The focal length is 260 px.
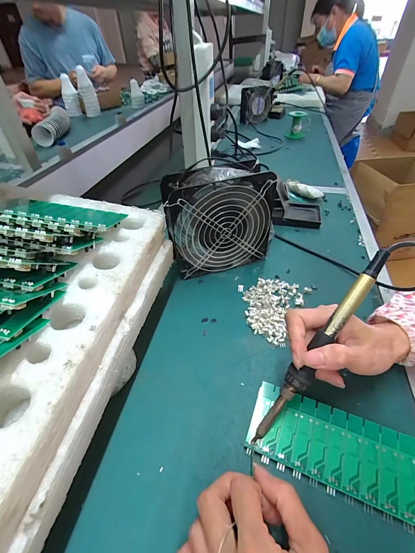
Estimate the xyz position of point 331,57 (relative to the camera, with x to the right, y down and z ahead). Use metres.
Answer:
(0.750, -1.324, 1.573)

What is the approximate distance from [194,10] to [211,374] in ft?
2.195

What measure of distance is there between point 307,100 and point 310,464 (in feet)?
4.886

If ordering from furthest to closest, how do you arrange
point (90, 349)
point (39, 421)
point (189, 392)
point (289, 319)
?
point (189, 392) → point (289, 319) → point (90, 349) → point (39, 421)

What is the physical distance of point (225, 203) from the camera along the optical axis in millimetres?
342

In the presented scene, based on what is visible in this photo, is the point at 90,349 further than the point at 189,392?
No

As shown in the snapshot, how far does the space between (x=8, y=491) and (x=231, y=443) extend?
175 mm

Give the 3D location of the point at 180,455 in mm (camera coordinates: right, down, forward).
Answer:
(-26, 166, 243)

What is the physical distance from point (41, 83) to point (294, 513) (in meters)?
2.141

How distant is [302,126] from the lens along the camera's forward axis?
0.926 meters

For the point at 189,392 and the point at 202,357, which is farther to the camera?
the point at 202,357

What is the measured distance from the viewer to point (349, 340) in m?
0.238

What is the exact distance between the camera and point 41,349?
18.9 centimetres

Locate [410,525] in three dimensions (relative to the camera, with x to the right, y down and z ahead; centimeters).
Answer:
(15.6, 19.1, 20.1)

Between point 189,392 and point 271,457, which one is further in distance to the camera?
point 189,392

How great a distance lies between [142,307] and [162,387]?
0.090 m

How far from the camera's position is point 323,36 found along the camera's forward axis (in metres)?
1.572

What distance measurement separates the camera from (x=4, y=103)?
674 millimetres

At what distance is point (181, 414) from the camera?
265mm

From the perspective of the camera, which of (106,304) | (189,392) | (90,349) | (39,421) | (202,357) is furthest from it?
(202,357)

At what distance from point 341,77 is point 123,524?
6.567 ft

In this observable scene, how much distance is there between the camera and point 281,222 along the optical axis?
50.9cm

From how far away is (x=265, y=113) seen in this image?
3.642 feet
